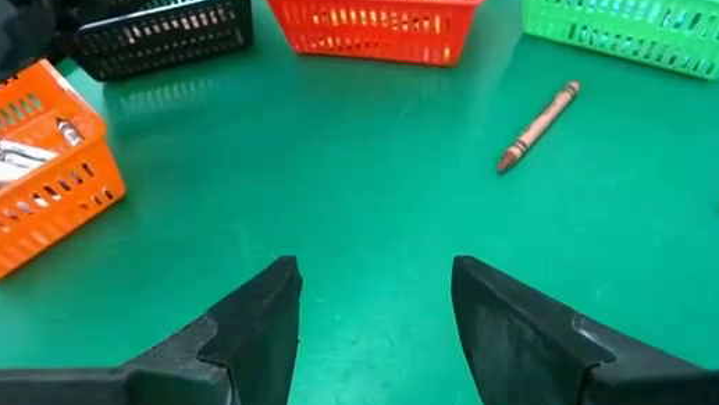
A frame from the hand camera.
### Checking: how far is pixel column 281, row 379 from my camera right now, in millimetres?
It's about 85 mm away.

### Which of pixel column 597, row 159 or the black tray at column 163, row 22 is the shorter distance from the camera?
That's pixel column 597, row 159.

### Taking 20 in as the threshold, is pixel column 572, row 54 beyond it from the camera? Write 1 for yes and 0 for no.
0

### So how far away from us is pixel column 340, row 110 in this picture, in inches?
Somewhere near 11.9 in.

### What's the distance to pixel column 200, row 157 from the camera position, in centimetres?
Pixel column 200, row 157 sits about 28.4 cm away.

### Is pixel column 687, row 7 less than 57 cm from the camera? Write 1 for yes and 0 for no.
1

